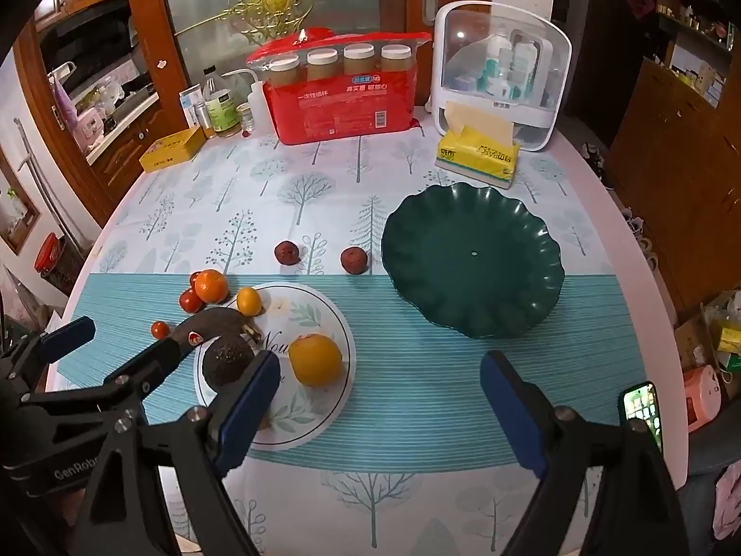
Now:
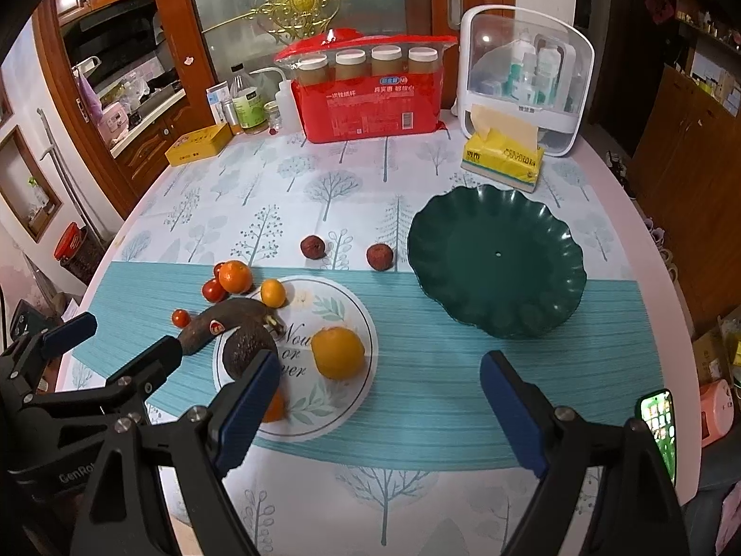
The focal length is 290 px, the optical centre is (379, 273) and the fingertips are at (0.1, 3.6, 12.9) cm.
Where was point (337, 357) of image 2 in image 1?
[315, 364]
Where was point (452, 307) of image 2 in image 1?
[428, 309]
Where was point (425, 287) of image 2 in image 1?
[400, 290]
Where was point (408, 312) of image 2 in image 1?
[384, 316]
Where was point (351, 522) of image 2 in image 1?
[339, 525]
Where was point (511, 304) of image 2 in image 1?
[489, 304]
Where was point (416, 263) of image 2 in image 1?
[391, 265]
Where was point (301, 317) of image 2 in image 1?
[278, 325]
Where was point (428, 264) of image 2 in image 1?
[403, 266]
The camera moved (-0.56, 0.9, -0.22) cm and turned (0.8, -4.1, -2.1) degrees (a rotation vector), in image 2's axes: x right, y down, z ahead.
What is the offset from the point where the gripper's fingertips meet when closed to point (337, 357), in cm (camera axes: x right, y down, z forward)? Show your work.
Match in image 1: (315, 364)
Lens distortion: too large to triangulate
Depth ≈ 25.6 cm
Right of the camera ≈ -3.9 cm
Down from the camera ≈ 7.7 cm
From the fingertips = (right, down, depth) − fingertips = (-3.9, 7.7, 25.6) − (0.1, 3.6, 12.9) = (-4.0, 4.1, 12.7) cm
Would closing now pinch that exact spot? no
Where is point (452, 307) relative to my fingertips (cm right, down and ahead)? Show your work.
Match in image 1: (428, 309)
Lens distortion: small
Corrected for the turn = (428, 309) rotated by (-0.8, 4.1, 2.1) degrees = (448, 316)
Shift in y = 316 − 307 = 9 px, too small to triangulate
Depth ≈ 30.2 cm
Right of the camera ≈ 7.8 cm
Down from the camera ≈ 3.6 cm
From the fingertips = (right, down, depth) − fingertips = (7.8, 3.6, 30.2) − (0.1, 3.6, 12.9) = (7.7, 0.0, 17.3) cm
Would closing now pinch that exact spot? no
